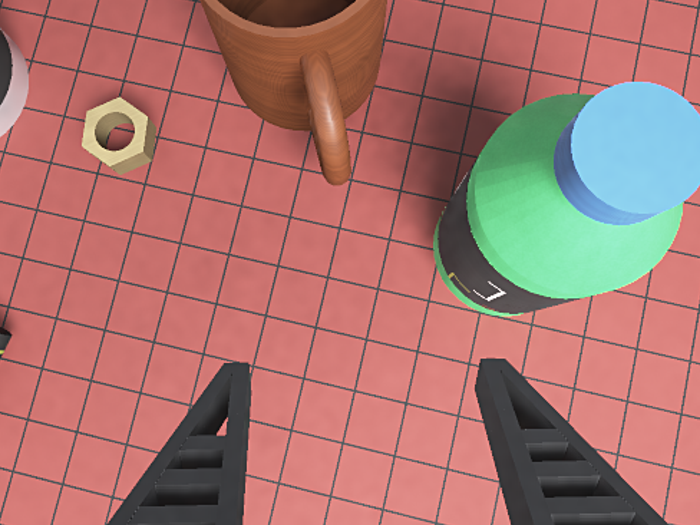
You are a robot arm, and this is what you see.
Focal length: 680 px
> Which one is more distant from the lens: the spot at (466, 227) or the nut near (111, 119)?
Looks like the nut near (111, 119).
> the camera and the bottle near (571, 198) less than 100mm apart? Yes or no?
no
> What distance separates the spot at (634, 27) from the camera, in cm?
The spot at (634, 27) sits about 29.8cm away.
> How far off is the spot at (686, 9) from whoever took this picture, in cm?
29.9cm.
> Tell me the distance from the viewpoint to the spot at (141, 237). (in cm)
The camera is 28.4cm from the spot at (141, 237).
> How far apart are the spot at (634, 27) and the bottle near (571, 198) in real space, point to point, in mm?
Around 174mm, point to point.
